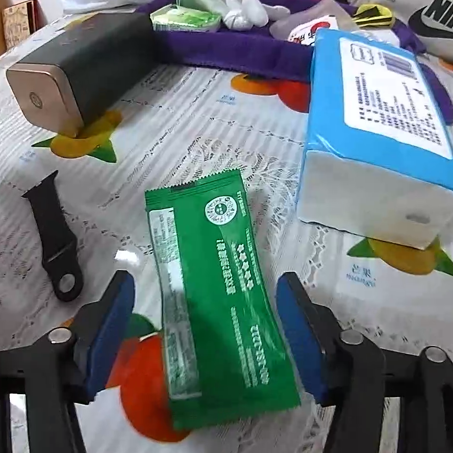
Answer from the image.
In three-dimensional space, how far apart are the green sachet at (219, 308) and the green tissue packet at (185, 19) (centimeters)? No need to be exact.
I'd say 31 cm.

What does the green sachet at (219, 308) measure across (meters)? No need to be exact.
My estimate is 0.05 m.

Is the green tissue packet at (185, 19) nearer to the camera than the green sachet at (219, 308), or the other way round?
That would be the green sachet.

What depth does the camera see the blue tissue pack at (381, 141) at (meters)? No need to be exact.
Maybe 0.12 m.

